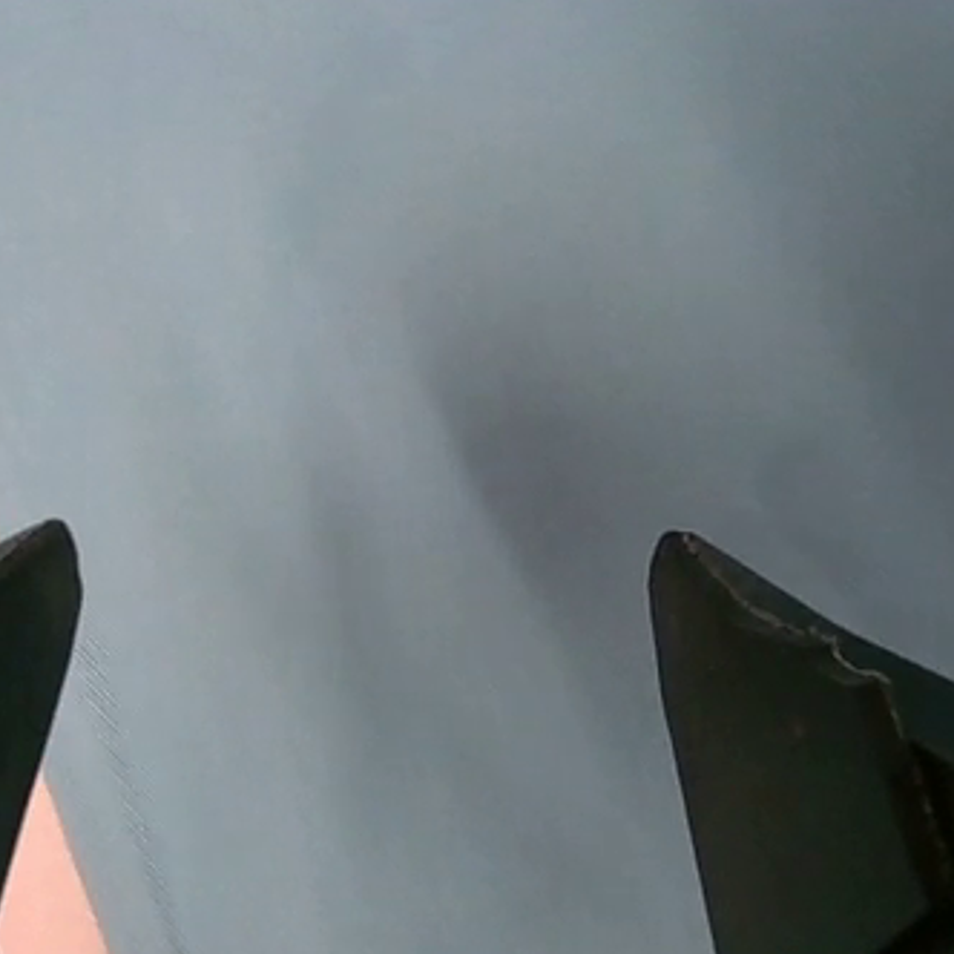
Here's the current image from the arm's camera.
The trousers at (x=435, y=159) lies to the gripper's right.
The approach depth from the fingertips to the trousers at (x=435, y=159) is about 3.2 in.
